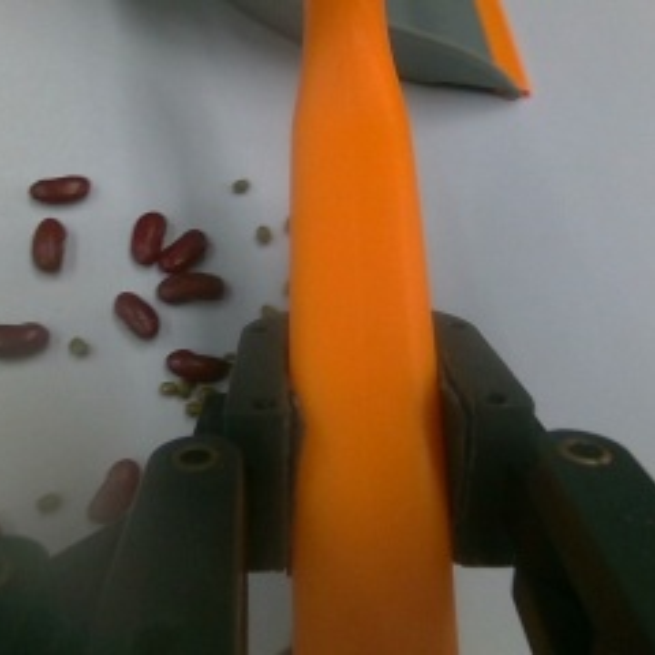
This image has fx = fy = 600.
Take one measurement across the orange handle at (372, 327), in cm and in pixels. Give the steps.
True size ≈ 2.0 cm
Edge pixels: (289, 331), (428, 325)
Apparent size = sqrt((428 - 289)^2 + (331 - 325)^2) = 139 px
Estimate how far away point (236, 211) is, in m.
0.18
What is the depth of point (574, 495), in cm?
6.1
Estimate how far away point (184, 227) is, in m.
0.17
